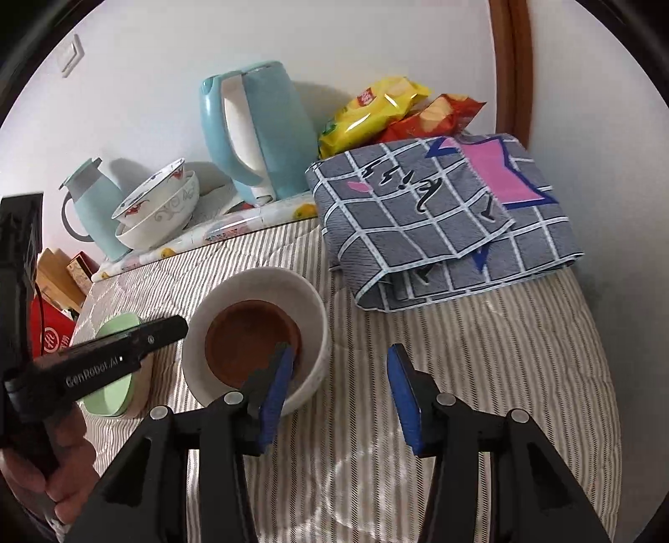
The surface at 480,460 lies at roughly 13.4 cm from the camera.
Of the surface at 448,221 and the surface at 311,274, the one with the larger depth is the surface at 311,274.
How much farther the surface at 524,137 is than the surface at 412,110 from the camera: 6.2 cm.
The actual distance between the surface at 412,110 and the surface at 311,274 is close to 25.5 cm.
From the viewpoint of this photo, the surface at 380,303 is 22.0 cm away.
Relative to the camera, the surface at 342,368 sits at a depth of 20.4 cm.
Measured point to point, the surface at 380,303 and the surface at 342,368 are 6.4 cm apart.
